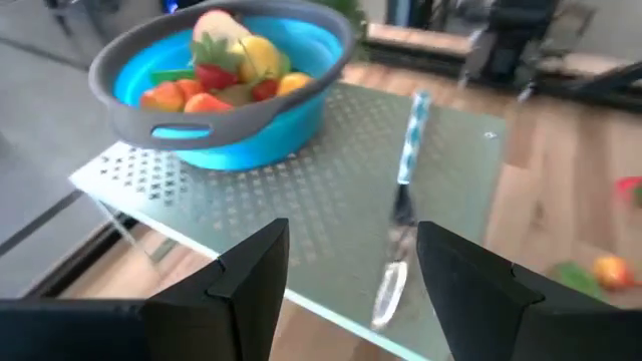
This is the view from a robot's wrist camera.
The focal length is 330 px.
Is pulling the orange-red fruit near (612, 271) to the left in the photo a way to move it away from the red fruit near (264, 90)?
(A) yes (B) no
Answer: B
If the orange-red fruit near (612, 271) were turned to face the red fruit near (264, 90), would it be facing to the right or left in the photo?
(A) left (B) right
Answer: A
